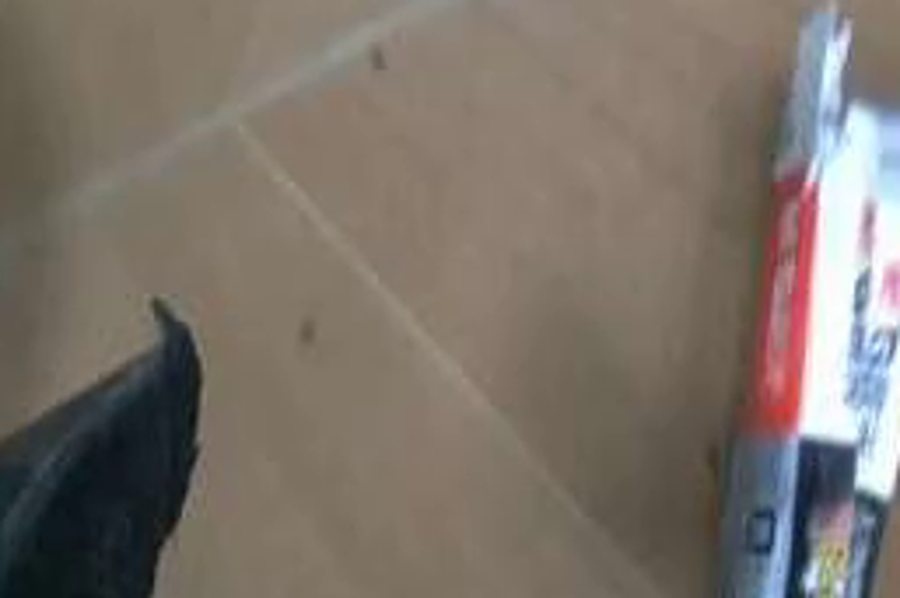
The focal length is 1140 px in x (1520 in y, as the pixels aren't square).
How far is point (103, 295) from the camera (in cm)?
37.8
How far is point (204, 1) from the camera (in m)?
0.366
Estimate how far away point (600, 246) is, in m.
0.284
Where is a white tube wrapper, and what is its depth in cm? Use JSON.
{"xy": [803, 561], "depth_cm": 22.4}
